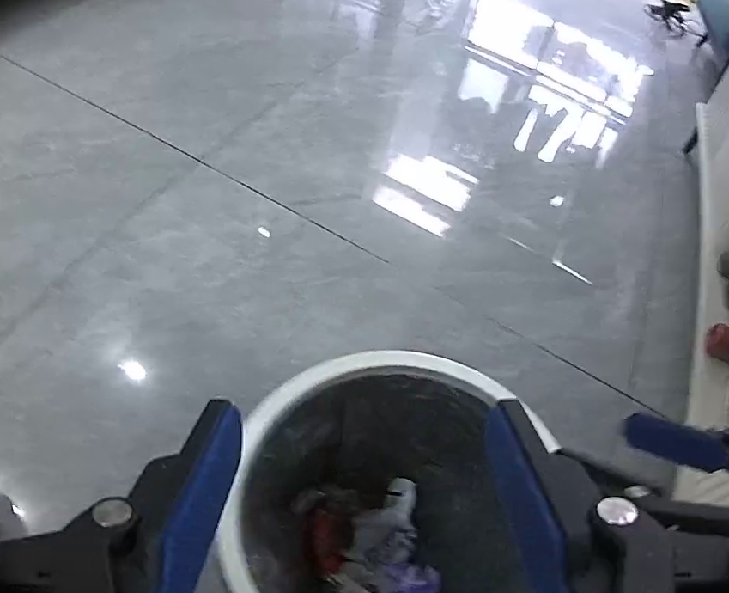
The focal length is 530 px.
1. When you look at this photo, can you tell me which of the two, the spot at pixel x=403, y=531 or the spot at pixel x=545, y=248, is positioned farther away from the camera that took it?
The spot at pixel x=545, y=248
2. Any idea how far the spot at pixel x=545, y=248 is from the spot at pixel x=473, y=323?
23.3 cm
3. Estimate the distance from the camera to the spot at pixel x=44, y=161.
81.0 cm
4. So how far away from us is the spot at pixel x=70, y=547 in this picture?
6.8 cm
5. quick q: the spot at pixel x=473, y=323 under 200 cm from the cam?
Yes
